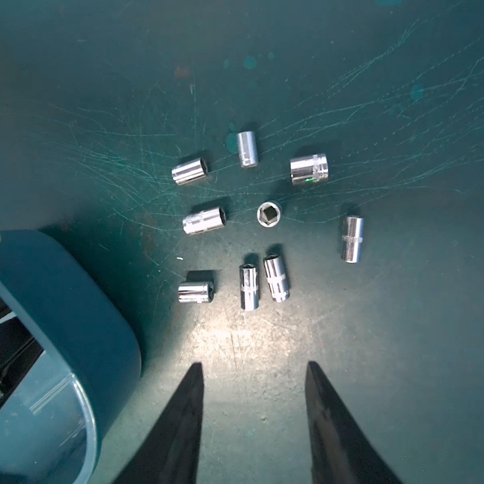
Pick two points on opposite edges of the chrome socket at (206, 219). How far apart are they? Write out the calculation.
Real span ≈ 2.8 cm
Endpoints: (183, 226), (224, 215)
Span in pixels = √((224 − 183)² + (226 − 215)²) = 42 px
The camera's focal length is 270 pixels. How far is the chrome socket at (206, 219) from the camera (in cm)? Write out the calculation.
Distance = focal length × real span ÷ span in pixels = 270 × 2.8 ÷ 42 = 18.0 cm
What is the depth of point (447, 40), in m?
0.149
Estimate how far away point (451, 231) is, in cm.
16.0
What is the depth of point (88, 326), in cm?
16.2
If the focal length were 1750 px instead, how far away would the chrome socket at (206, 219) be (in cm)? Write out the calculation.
Distance = focal length × real span ÷ span in pixels = 1750 × 2.8 ÷ 42 = 116.7 cm
